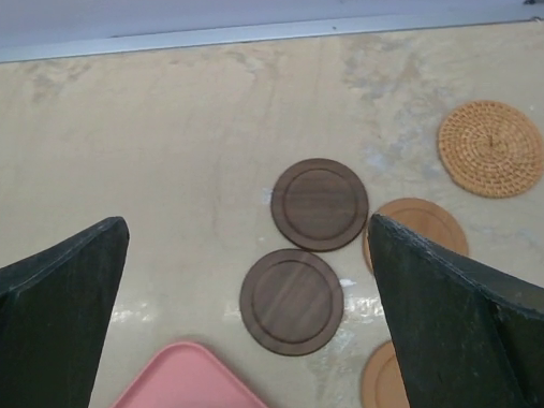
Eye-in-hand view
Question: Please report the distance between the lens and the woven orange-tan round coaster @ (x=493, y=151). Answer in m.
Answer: Approximately 0.397 metres

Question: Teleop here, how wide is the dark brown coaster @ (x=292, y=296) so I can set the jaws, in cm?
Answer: Approximately 8.8 centimetres

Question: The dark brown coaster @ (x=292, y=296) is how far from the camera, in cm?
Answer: Approximately 36.8 centimetres

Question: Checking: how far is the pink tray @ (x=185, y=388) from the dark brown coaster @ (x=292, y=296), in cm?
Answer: Approximately 11.8 centimetres

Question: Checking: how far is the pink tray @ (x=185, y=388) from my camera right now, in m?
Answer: Approximately 0.353 metres

